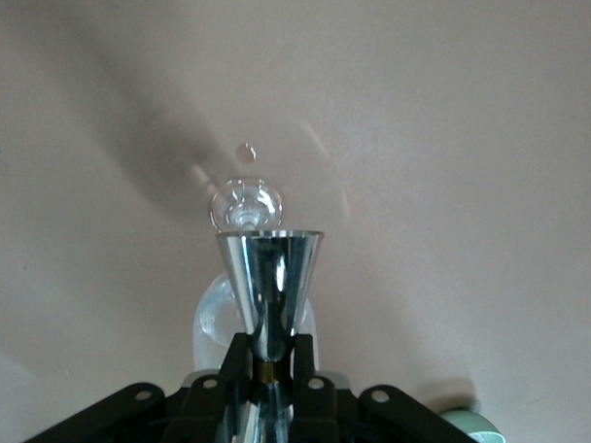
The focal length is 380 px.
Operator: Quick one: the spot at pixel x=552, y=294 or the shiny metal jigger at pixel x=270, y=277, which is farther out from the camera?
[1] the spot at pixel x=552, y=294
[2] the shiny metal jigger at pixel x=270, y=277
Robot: 1
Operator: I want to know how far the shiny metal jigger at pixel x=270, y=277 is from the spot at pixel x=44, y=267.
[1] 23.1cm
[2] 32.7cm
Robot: 2
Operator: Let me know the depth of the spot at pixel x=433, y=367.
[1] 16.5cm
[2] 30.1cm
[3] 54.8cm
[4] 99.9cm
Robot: 3
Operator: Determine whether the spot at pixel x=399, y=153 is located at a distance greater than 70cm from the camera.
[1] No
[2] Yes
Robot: 1
